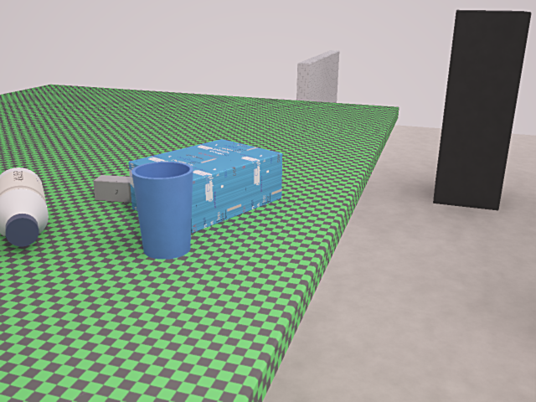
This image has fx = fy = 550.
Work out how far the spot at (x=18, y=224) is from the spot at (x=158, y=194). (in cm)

Approximately 14.3 cm

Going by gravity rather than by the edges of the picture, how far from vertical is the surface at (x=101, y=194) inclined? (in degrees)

Approximately 0°

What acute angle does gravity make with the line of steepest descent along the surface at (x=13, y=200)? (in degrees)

Approximately 62°

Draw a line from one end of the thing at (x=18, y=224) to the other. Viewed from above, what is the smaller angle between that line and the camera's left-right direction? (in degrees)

Approximately 66°

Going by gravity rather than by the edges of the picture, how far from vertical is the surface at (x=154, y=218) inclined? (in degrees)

Approximately 4°

